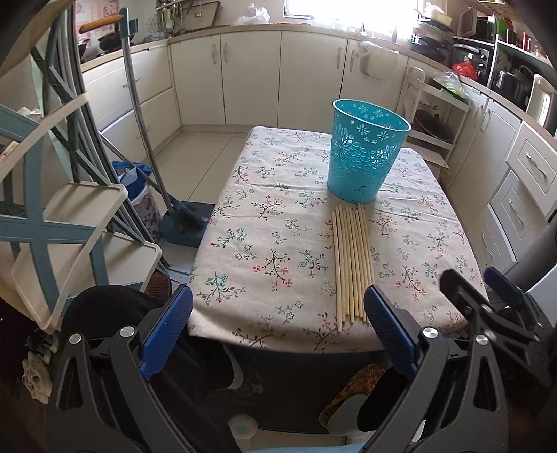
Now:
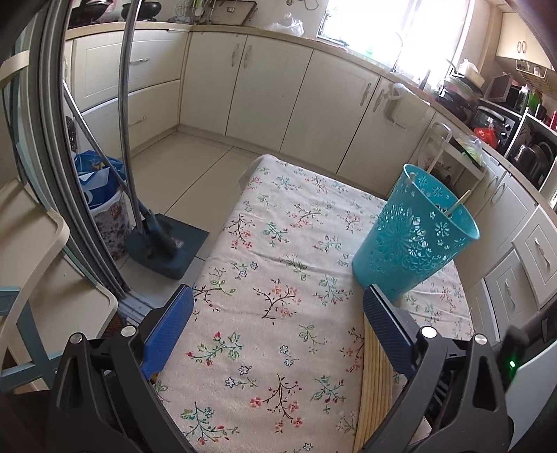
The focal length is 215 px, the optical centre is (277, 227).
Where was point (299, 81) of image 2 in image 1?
[277, 62]
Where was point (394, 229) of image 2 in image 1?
[336, 142]
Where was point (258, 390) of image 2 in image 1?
[258, 260]
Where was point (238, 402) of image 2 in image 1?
[244, 269]
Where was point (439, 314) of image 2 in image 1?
[418, 215]
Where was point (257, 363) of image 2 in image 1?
[256, 243]
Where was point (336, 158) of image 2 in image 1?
[329, 120]
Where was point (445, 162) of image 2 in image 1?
[430, 102]
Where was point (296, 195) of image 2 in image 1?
[279, 147]
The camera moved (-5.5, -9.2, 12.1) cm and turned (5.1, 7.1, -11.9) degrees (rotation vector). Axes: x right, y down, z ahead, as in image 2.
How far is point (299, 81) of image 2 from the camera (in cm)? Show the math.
Match in image 1: (277, 62)
Lens distortion: too large to triangulate
Depth by eye ≈ 95.5 cm
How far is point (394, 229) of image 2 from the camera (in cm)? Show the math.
Match in image 1: (336, 142)
Lens distortion: too large to triangulate
Depth by eye ≈ 22.0 cm
